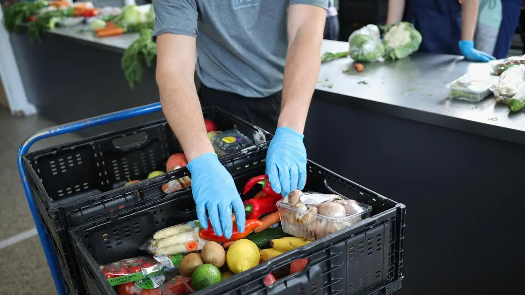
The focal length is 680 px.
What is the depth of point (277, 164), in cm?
139.7
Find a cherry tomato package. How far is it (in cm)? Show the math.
Position in the image: (140, 268)
Edges: (104, 274), (181, 259)
Size in pixels = √((181 - 104)² + (274 - 259)²) = 78 px
Actual size ≈ 15.3 cm
Distance from the camera = focal length × actual size / size in pixels = 680 × 15.3 / 78 = 133.4 cm
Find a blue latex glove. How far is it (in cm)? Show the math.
Position in the image: (215, 194)
Edges: (200, 156), (230, 237)
Size in pixels = √((230 - 200)² + (237 - 156)²) = 86 px
Actual size ≈ 17.1 cm
Distance from the camera = focal length × actual size / size in pixels = 680 × 17.1 / 86 = 135.2 cm
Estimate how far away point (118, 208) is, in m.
1.376
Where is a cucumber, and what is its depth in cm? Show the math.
Position in the image: (266, 236)
Edges: (247, 238), (289, 234)
Size in pixels = √((289 - 247)² + (238 - 234)²) = 42 px
Actual size ≈ 8.8 cm
Distance from the camera = focal length × actual size / size in pixels = 680 × 8.8 / 42 = 142.5 cm
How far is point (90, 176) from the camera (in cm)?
173.3
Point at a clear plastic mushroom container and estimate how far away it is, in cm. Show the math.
Position in the image: (318, 214)
Edges: (279, 214), (371, 210)
Size in pixels = √((371 - 279)² + (214 - 210)²) = 92 px
Actual size ≈ 17.8 cm
Distance from the camera = focal length × actual size / size in pixels = 680 × 17.8 / 92 = 131.6 cm
